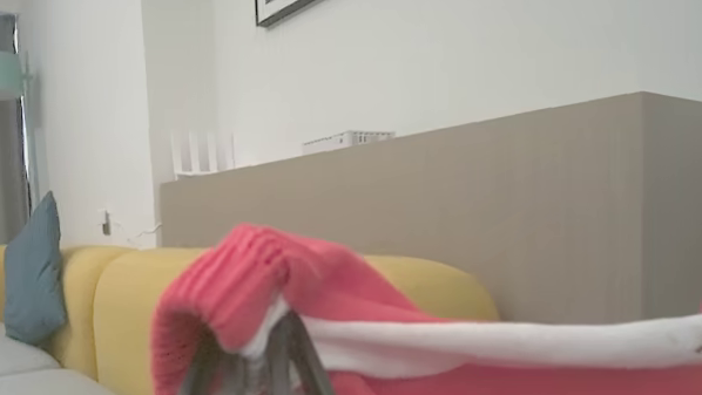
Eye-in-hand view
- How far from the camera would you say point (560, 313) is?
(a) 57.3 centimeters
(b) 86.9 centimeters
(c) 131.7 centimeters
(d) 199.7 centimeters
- (b) 86.9 centimeters
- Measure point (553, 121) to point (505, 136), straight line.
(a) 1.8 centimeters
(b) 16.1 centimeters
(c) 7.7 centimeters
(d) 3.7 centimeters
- (c) 7.7 centimeters
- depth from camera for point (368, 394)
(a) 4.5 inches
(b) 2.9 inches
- (a) 4.5 inches
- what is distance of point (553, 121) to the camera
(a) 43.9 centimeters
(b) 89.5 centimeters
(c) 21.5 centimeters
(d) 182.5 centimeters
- (b) 89.5 centimeters
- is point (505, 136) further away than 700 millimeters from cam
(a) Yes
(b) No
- (a) Yes
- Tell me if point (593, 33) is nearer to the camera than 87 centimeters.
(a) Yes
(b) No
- (b) No
